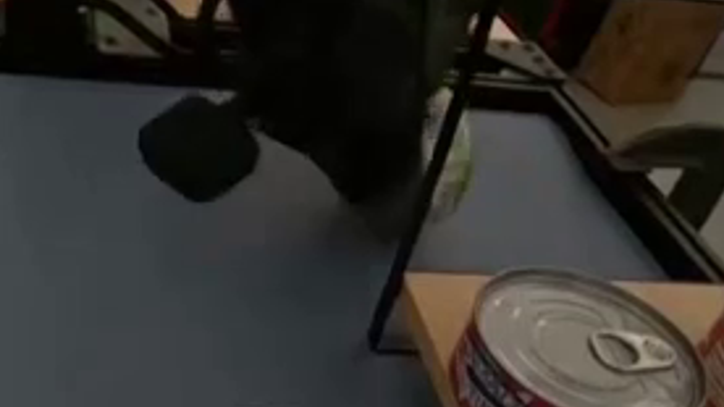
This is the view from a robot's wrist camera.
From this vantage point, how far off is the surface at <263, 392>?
Approximately 0.369 m.
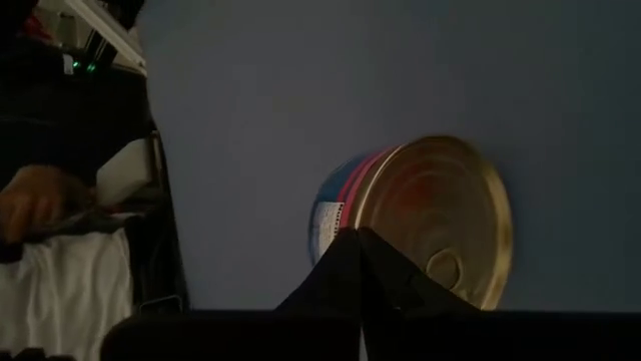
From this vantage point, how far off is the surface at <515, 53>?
Approximately 0.153 m.
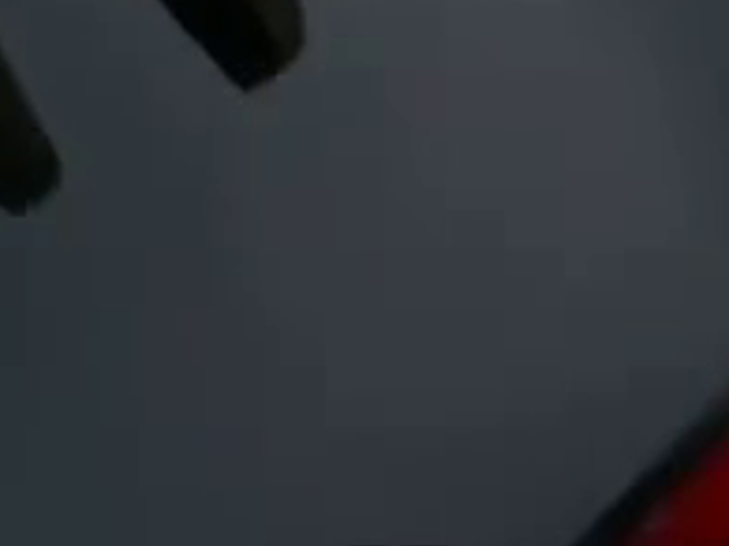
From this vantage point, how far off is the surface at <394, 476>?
Approximately 0.158 m.
